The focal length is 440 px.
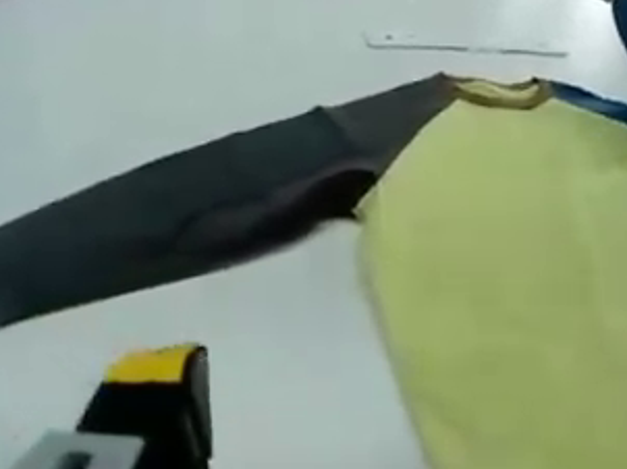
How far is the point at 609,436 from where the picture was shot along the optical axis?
157 millimetres

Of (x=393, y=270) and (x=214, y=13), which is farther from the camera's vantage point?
(x=214, y=13)

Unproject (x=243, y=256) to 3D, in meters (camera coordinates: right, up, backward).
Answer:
(-0.041, -0.013, -0.255)

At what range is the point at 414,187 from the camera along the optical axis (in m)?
0.288

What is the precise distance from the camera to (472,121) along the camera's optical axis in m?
0.353

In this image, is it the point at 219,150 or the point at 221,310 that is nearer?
the point at 221,310

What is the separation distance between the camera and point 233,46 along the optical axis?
48.6 cm

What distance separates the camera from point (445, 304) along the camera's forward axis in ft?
0.734

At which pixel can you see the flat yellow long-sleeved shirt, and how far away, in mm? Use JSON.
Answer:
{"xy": [576, 283], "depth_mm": 224}

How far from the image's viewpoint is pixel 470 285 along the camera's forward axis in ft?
0.759

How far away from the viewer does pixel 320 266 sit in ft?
0.814

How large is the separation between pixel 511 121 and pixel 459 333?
0.234m

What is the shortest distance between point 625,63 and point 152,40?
0.696 meters

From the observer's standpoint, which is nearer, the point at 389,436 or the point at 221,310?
the point at 389,436

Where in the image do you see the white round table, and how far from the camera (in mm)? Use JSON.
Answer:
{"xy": [88, 75], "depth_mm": 442}

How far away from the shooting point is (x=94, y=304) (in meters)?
0.229

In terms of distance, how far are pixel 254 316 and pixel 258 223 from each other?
0.208 feet

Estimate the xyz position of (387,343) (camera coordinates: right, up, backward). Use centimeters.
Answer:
(3.4, -5.4, -21.0)

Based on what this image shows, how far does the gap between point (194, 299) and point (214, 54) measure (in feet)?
1.101
